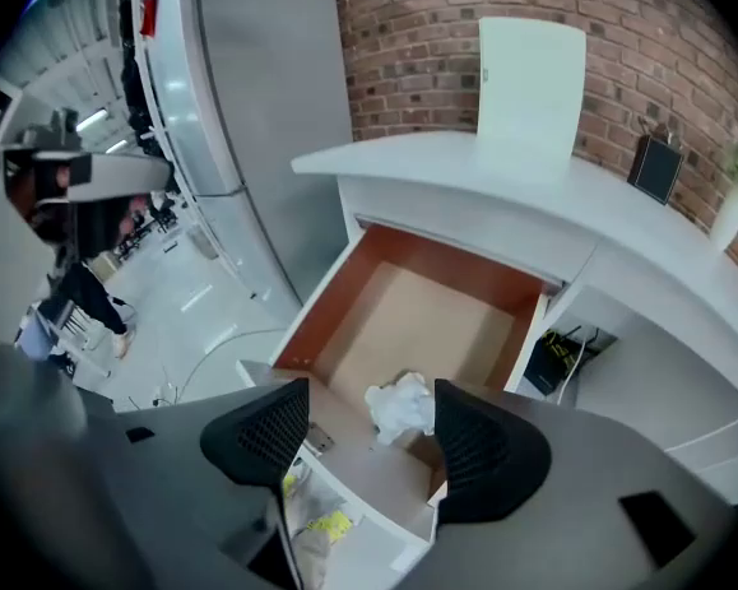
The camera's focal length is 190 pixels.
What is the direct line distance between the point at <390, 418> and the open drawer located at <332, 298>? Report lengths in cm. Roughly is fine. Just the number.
20
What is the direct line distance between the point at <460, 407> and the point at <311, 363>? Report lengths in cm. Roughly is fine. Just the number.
32
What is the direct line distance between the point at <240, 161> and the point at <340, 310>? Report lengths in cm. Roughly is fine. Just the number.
45
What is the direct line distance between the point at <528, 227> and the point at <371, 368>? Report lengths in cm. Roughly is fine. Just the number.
29
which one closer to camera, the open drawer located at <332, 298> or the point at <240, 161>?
open drawer located at <332, 298>
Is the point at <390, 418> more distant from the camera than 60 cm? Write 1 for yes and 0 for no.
0
